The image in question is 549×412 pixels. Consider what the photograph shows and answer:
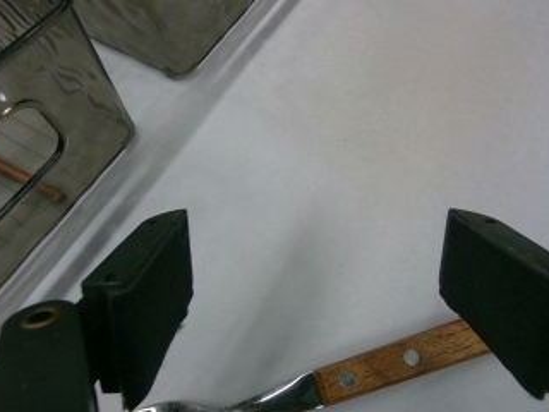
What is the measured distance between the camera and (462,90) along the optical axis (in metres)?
0.209

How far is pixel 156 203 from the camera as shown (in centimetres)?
17.9

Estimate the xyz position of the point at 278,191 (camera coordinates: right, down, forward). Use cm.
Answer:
(0.2, -0.7, 18.2)

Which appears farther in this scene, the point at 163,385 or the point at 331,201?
the point at 331,201

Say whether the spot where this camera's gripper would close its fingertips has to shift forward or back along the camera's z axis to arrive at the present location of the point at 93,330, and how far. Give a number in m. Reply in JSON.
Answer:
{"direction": "back", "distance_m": 0.046}

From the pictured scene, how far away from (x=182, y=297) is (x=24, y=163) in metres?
0.143

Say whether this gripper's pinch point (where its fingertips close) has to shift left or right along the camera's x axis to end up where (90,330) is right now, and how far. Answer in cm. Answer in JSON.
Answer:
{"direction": "left", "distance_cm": 4.6}

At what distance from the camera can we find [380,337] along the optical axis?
153 millimetres

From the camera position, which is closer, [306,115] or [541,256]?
[541,256]

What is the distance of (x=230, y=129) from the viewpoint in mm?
197

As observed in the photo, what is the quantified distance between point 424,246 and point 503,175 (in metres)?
0.061

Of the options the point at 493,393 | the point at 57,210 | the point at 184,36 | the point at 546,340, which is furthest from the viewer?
the point at 184,36

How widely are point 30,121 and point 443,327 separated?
8.61 inches

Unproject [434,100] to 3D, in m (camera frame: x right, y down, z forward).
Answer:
(0.090, -0.059, 0.206)

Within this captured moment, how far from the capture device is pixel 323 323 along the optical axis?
0.156 metres

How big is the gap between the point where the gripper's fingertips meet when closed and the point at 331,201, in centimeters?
6.9

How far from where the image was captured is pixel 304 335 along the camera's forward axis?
15.4cm

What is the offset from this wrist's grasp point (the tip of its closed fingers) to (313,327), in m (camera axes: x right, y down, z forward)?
(0.003, 0.043, 0.042)

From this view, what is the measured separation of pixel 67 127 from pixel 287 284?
0.110m

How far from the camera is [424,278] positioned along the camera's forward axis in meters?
0.164

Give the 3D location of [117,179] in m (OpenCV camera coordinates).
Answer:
(-0.077, -0.013, 0.184)

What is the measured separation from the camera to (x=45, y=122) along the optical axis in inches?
7.64

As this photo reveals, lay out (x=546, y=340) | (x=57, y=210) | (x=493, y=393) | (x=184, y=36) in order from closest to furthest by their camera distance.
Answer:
(x=546, y=340) → (x=493, y=393) → (x=57, y=210) → (x=184, y=36)

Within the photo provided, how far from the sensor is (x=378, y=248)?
17.0 centimetres

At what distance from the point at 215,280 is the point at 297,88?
0.379 ft

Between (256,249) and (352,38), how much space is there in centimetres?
14.6

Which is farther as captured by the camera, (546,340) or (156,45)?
(156,45)
